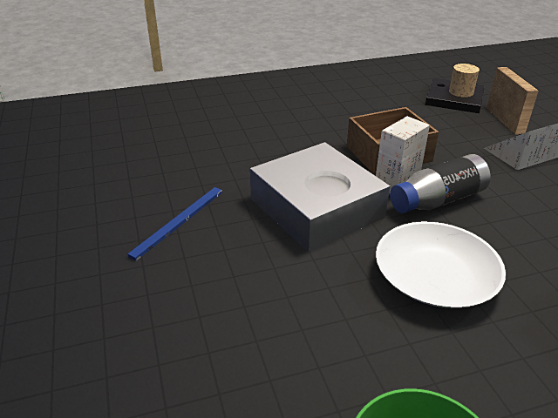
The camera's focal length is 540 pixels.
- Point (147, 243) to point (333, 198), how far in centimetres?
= 18.5
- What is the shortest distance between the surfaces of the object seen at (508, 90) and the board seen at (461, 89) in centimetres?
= 0.8
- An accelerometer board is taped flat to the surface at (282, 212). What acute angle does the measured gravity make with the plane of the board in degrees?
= 0
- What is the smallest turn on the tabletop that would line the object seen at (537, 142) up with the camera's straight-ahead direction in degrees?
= 64
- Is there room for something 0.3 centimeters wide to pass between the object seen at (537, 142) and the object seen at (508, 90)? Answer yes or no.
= yes
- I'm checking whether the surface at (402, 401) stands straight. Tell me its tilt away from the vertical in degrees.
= 0
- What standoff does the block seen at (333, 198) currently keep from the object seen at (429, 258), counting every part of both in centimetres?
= 3.6
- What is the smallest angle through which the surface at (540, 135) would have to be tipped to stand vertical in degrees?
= 0
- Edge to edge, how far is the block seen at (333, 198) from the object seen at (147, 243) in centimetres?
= 3.4
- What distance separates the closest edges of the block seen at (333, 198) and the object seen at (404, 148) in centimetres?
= 2.8
